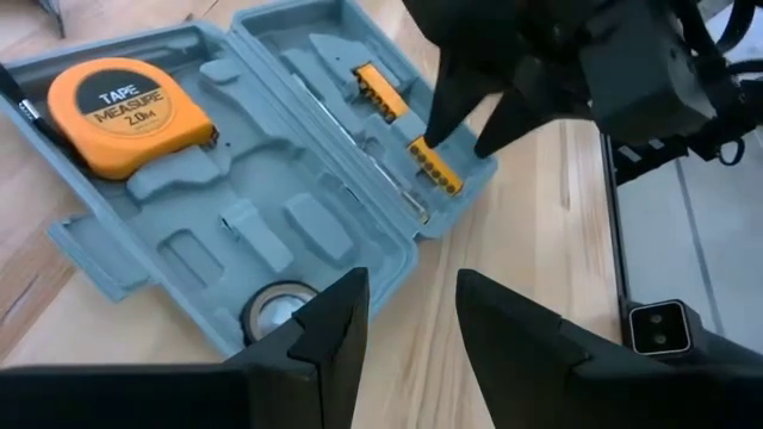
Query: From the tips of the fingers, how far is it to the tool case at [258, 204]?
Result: My estimate: 5.5 in.
